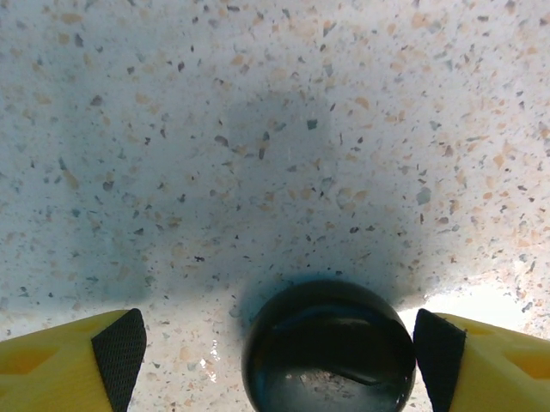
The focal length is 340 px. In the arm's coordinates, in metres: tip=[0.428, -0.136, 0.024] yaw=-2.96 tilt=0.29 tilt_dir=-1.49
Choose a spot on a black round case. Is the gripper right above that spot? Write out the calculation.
Black round case: pixel (328, 348)
Going straight down, the gripper lands at: (279, 328)
Error right in the picture ≈ 0.013 m
Error up in the picture ≈ -0.001 m
Picture right, in the arm's axes = (cos(yaw), sin(yaw)) = (cos(-2.96), sin(-2.96)) = (-0.984, -0.181)
Picture up, in the arm's axes = (-sin(yaw), cos(yaw)) = (0.181, -0.984)
Move = error right * picture right + error up * picture up = 0.013 * (-0.984, -0.181) + (-0.001) * (0.181, -0.984) = (-0.013, -0.001) m
Goal = tip + move = (0.428, -0.136) + (-0.013, -0.001) = (0.415, -0.137) m
Length of the move = sqrt((-0.013)^2 + (-0.001)^2) = 0.013 m
Lined up (within 0.02 m)? 0.013 < 0.02, so yes
